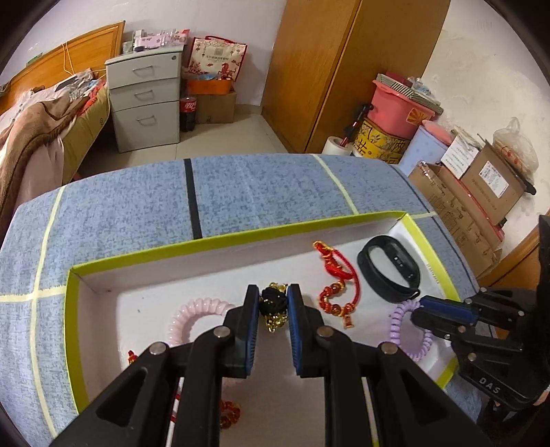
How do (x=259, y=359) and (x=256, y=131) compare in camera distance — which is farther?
(x=256, y=131)

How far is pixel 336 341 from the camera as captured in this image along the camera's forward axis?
0.072 meters

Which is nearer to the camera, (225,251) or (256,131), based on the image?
(225,251)

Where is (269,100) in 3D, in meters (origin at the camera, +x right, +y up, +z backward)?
(-0.019, 0.975, -1.291)

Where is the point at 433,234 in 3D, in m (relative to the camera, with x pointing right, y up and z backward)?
(0.219, 0.003, -0.226)

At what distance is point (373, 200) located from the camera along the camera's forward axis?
0.228m

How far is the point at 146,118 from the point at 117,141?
222 mm

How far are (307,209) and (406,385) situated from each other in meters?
0.163

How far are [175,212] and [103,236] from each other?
66mm

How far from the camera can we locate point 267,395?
9.7cm

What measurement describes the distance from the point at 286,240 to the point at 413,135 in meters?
1.049

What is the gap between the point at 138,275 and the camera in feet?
0.359

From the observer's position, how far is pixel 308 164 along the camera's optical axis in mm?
238

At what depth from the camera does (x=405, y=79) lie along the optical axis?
0.600 m

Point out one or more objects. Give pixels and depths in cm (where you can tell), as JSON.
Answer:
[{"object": "green-rimmed tray", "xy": [241, 239], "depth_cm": 12.5}, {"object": "black-and-gold charm", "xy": [273, 304], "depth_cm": 11.9}, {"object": "purple coil", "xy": [399, 323], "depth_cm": 13.5}, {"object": "red cord bracelet", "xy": [335, 282]}, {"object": "pink coil", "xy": [193, 316], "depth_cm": 11.5}, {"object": "black band", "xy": [388, 270]}]

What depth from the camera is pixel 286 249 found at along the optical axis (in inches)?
5.82

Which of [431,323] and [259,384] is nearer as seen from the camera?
[259,384]

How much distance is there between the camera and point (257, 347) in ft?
0.373
